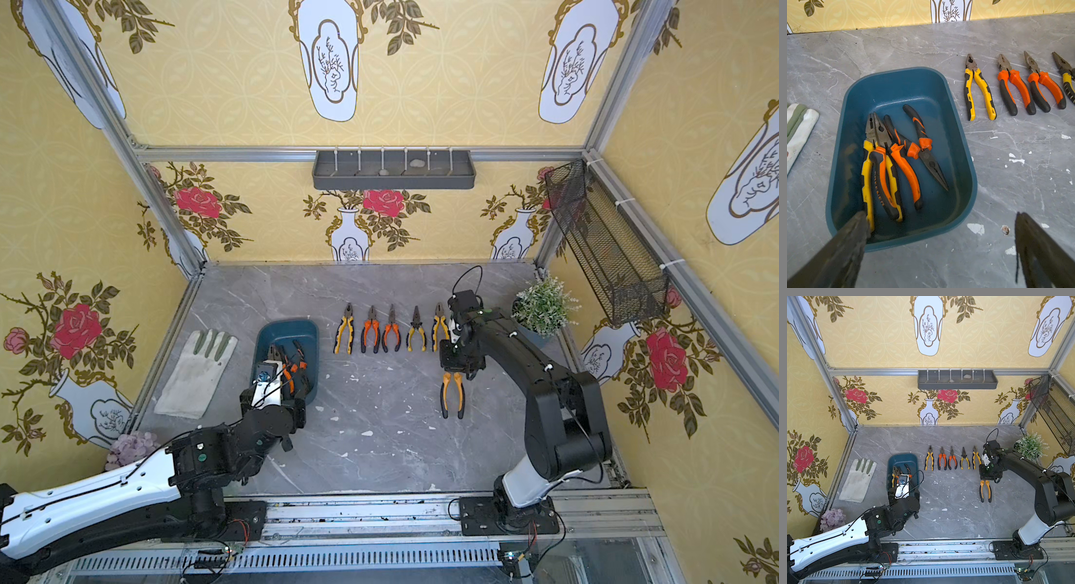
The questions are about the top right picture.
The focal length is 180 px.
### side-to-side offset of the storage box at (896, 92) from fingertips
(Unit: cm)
Left 7.9 centimeters

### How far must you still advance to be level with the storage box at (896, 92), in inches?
10.4 inches

